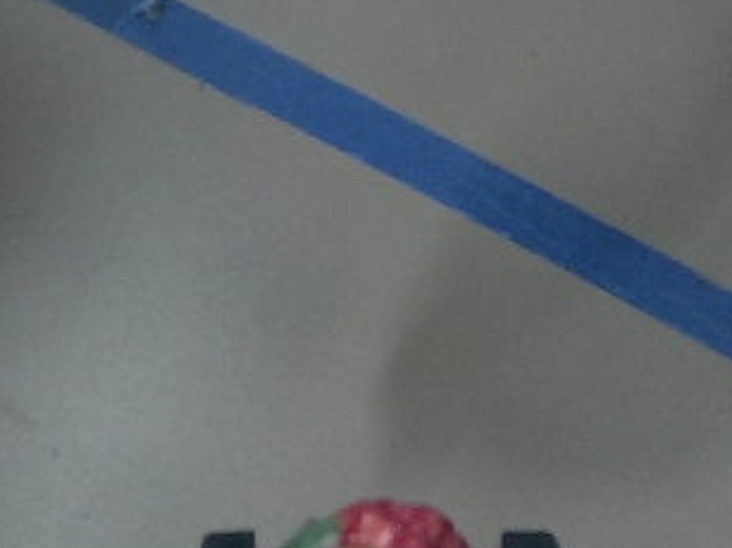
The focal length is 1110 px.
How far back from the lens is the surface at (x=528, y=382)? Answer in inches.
7.4 in, roughly.
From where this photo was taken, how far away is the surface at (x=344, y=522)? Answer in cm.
Somewhere near 14.5 cm.
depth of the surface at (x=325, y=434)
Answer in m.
Around 0.191 m.
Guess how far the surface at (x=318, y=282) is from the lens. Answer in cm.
Approximately 18.5 cm.
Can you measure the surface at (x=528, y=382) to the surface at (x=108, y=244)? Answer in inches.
They're about 2.9 in apart.
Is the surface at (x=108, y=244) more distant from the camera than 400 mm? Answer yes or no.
no
